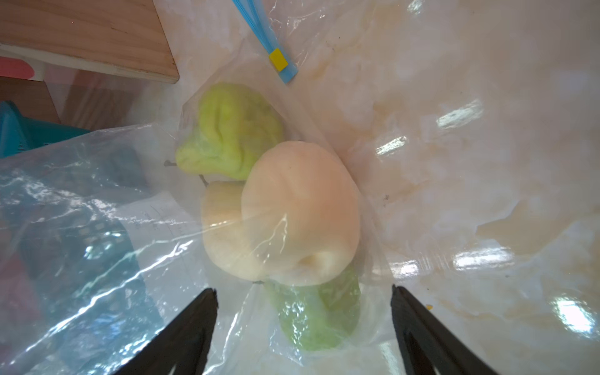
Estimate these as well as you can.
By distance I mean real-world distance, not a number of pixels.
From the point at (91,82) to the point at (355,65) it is 42.4 cm.
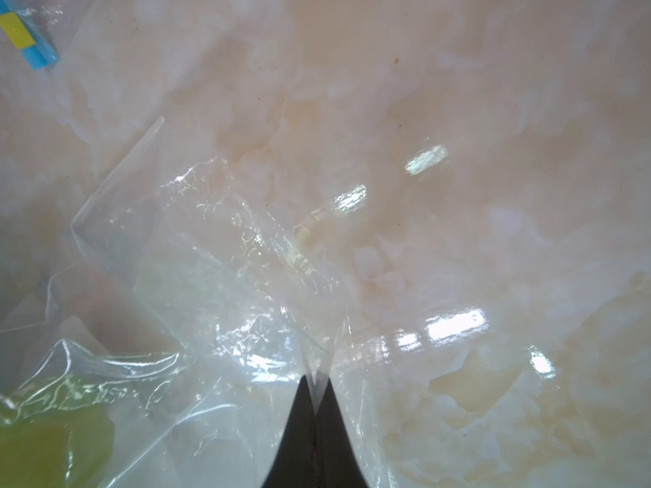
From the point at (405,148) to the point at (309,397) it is 10.2 cm.
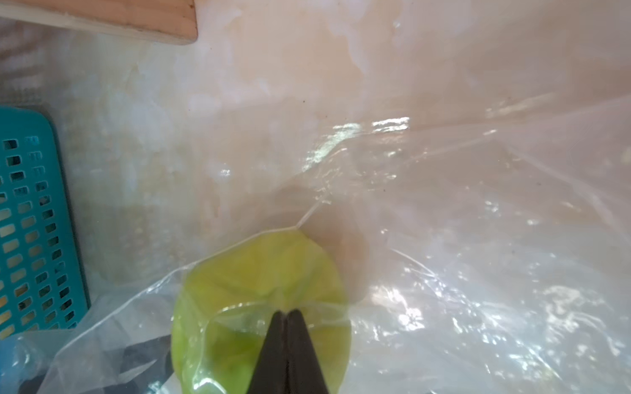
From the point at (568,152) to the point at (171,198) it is 19.3 cm.
